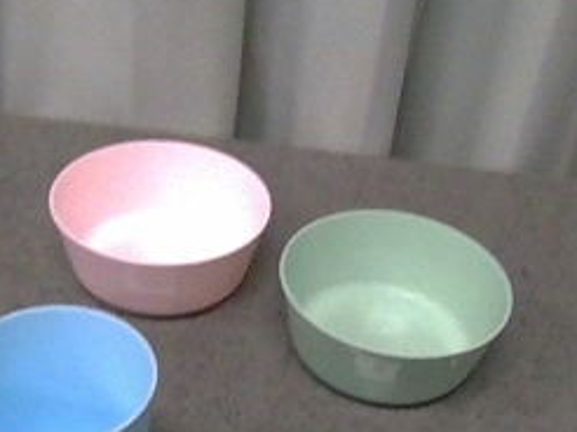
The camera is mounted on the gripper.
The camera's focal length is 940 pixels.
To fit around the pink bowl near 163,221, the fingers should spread 11.3 centimetres.
